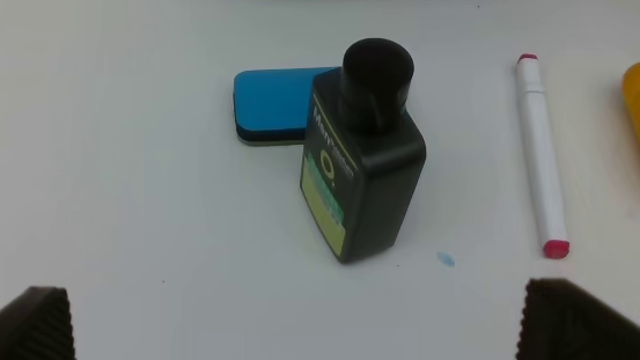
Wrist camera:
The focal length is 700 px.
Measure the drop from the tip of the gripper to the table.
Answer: approx. 9.8 in
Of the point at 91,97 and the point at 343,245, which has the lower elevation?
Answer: the point at 91,97
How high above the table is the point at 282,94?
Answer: approx. 0.7 in
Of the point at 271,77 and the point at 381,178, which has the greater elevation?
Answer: the point at 381,178
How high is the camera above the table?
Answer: approx. 14.5 in
